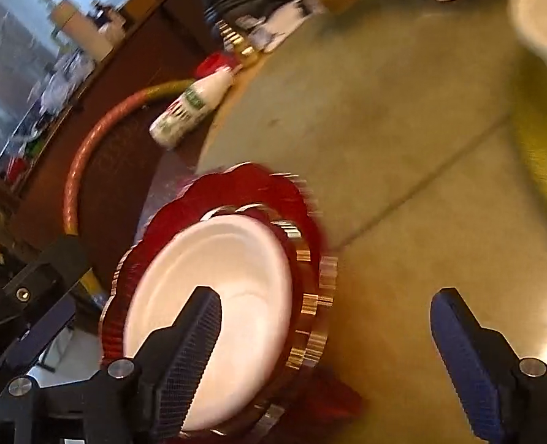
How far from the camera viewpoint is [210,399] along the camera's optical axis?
0.181 m

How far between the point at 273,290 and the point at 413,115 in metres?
0.203

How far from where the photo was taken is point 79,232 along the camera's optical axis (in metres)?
1.044

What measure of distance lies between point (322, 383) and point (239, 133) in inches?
11.68

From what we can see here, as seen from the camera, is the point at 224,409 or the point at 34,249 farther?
the point at 34,249

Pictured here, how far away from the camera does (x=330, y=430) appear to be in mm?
210

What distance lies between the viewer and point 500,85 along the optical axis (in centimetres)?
25.3

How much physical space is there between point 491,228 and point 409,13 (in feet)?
0.962

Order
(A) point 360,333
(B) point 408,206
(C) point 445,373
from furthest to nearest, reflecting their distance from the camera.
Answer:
(B) point 408,206, (A) point 360,333, (C) point 445,373

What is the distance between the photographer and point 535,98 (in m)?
0.206

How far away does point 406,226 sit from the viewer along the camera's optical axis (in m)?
0.252

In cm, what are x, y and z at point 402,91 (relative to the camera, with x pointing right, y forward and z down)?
(11.7, 31.7, -12.0)

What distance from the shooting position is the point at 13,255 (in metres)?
0.974

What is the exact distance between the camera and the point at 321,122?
36.2 centimetres

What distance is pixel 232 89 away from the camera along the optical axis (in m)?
0.530

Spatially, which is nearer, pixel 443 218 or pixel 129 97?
pixel 443 218

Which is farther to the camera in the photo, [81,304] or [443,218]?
[81,304]

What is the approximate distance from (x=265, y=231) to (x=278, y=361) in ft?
0.239

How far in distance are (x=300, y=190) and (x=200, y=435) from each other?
14.5 centimetres

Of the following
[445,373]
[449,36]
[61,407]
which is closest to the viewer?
[61,407]

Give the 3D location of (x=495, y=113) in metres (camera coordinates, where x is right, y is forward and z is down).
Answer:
(0.169, 0.245, -0.082)

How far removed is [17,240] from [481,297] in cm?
121.1

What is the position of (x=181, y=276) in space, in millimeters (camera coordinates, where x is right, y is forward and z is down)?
(-64, 257, 38)
